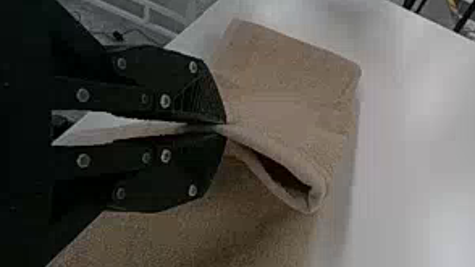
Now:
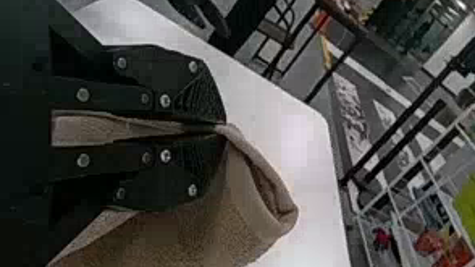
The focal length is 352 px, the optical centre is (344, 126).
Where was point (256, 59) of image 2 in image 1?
hidden
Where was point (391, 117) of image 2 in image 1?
out of view
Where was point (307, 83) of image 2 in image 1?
hidden
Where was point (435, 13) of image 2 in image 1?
out of view
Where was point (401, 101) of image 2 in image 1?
out of view
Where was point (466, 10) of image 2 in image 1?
out of view
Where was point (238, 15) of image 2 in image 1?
out of view
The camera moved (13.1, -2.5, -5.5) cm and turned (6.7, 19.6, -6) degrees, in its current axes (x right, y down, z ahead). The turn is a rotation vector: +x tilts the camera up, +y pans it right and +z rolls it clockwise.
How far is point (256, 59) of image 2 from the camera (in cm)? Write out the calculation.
In image 1: hidden, so can't triangulate
Estimated depth ≈ 329.2 cm
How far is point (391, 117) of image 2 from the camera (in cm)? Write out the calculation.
In image 1: out of view, so can't triangulate
Estimated depth ≈ 491.9 cm
